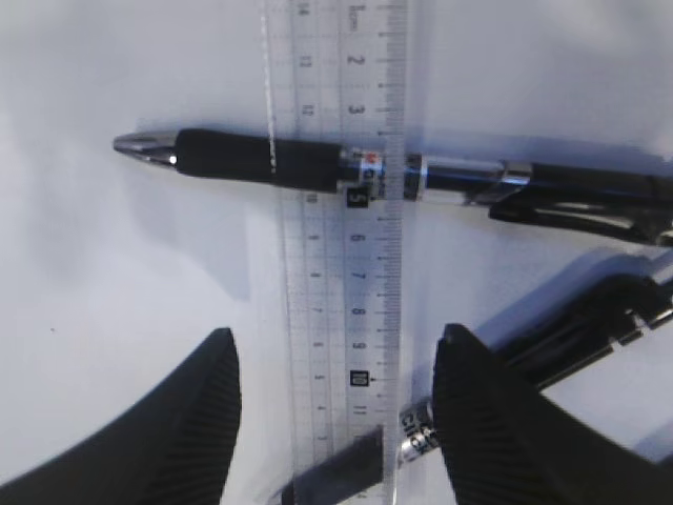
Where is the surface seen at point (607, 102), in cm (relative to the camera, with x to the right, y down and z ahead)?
(6.1, -2.9, 11.7)

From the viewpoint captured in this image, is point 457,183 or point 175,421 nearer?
point 175,421

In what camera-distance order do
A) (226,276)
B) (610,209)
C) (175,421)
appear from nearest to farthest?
(175,421)
(610,209)
(226,276)

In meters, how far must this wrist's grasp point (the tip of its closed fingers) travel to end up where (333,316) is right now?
0.021

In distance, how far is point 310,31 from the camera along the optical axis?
11.7 cm

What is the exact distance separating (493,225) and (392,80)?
44 mm

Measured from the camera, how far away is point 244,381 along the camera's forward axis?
0.508ft

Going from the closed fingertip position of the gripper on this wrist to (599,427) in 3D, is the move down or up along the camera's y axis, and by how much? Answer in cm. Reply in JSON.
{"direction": "down", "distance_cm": 3.1}

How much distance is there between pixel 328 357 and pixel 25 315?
90mm

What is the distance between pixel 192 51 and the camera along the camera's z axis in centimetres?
12.1

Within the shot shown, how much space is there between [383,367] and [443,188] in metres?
0.056

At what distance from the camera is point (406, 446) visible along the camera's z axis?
14.6cm

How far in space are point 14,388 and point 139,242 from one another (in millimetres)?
71

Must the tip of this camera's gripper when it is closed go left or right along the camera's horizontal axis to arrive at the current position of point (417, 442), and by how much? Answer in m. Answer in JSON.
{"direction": "right", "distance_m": 0.023}

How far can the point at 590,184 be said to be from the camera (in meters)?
0.117

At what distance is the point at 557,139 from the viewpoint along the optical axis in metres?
0.121

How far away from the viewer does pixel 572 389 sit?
14.6 cm

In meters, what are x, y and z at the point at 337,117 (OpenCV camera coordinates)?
(0.000, -0.027, 0.122)

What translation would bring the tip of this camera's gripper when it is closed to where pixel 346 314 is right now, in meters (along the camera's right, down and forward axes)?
(0.003, -0.003, 0.020)

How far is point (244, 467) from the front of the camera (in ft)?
0.549

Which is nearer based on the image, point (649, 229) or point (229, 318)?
point (649, 229)

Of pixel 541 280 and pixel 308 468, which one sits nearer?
pixel 541 280

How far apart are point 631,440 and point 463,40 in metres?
0.123

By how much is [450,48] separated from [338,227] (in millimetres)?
49

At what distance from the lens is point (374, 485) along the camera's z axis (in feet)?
0.540

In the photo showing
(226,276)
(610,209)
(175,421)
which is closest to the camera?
(175,421)

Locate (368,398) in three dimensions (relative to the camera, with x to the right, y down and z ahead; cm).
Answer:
(0.9, 4.8, 15.0)
